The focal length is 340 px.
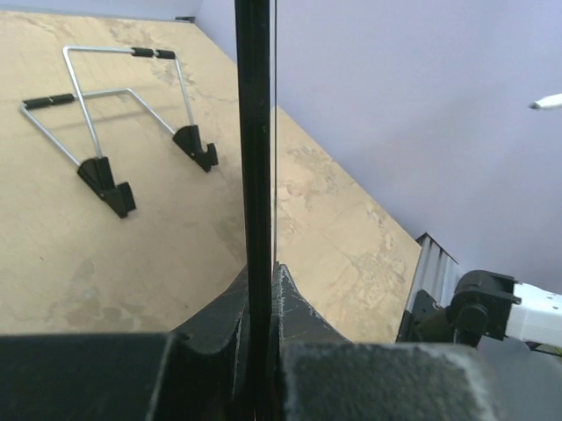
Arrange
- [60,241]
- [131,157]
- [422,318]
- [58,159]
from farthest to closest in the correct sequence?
1. [422,318]
2. [131,157]
3. [58,159]
4. [60,241]

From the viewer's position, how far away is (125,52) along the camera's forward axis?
14.77 inches

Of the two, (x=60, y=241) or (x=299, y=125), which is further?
(x=299, y=125)

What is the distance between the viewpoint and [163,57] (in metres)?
0.424

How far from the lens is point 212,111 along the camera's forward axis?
58.6 cm

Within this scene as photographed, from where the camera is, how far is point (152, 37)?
621mm

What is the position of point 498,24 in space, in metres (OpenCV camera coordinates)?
(0.349, -0.313, 0.558)

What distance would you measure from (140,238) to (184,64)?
0.400 m

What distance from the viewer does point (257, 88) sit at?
0.065 m

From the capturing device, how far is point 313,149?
28.08 inches

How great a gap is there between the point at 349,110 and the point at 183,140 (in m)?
0.388

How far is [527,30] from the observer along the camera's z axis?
545mm

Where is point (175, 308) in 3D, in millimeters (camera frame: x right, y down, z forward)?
(-111, 95, 340)

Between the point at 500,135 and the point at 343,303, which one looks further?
the point at 500,135

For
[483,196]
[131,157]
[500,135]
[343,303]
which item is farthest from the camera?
[483,196]

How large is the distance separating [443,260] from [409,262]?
12.2cm

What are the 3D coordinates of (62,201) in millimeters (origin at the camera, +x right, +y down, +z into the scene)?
(-224, -12, 340)

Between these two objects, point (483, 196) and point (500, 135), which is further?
point (483, 196)

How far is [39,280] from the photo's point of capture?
0.287m

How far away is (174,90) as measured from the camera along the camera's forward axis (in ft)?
1.835

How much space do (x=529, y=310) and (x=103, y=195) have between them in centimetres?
50.6

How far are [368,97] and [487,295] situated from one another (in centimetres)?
44.1

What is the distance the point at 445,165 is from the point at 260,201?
2.285 feet
